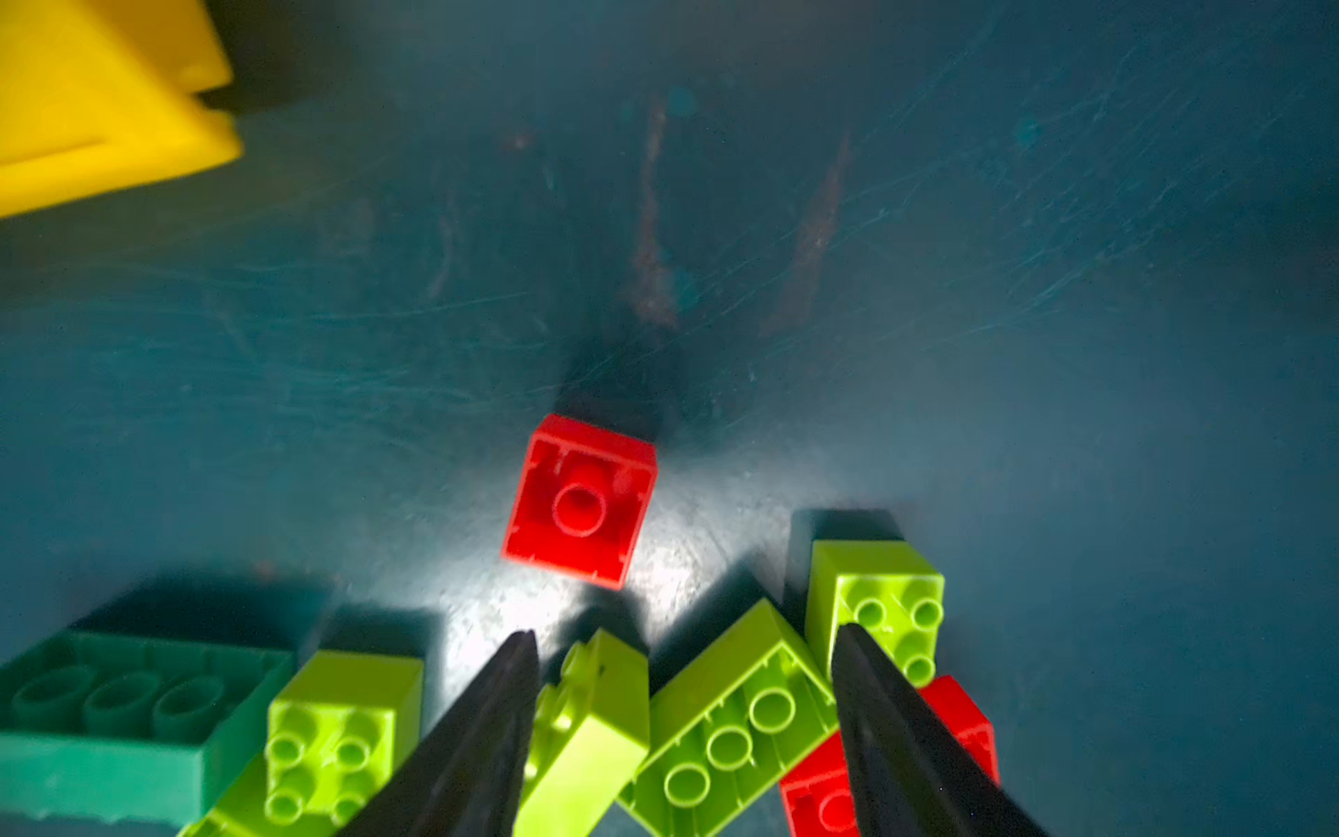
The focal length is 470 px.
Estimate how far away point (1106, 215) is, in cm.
14.2
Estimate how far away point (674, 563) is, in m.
0.15
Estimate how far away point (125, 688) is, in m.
0.12
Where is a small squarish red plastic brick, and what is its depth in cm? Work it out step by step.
Location: (588, 480)
Opposite edges: (520, 483), (643, 518)
Size in pixels = √((643 - 520)² + (518 - 483)²) = 128 px
Actual size ≈ 3.3 cm
Distance = focal length × actual size / size in pixels = 470 × 3.3 / 128 = 12.1 cm
